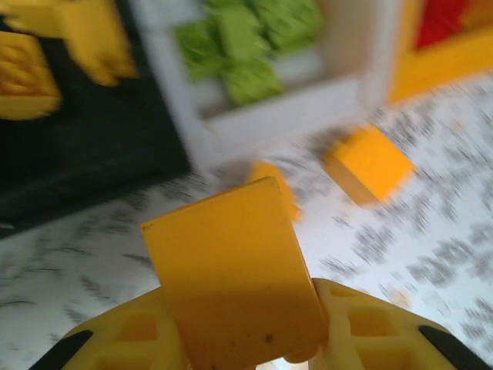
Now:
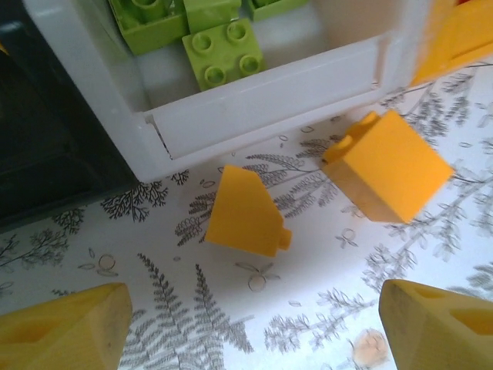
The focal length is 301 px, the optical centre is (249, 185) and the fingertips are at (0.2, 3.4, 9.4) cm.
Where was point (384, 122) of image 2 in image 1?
[369, 135]
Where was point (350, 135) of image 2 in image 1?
[345, 144]
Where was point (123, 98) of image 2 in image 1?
[192, 113]
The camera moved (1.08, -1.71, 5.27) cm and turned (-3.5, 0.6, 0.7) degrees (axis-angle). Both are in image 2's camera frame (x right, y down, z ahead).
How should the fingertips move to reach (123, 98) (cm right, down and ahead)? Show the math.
In image 1: (192, 113)
Lens distortion: small
Corrected for the turn = (192, 113) rotated by (3.5, -0.6, -0.7) degrees = (187, 94)
Parallax in x = 187 - 123 = 64 px
Pixels from centre = 187 - 249 = -62 px
Depth = (focal length * move right - pixels from centre * move ahead) / parallax = (301 * 1.08 - (-62) * 5.27) / 64 = (325.08 - (-326.74)) / 64 = 651.82 / 64 = 10.2 cm
Right of the camera = (x - centre x) * depth / focal length = (123 - 249) * 10.2 / 301 = -4.3 cm
Down from the camera = (y - centre y) * depth / focal length = (98 - 185) * 10.2 / 301 = -2.9 cm
From the fingertips = (right, down, depth) - fingertips = (-4.3, -2.9, 10.2) - (0.2, 3.4, 9.4) = (-4.5, -6.3, 0.8) cm
Is that point where the fingertips would close? no
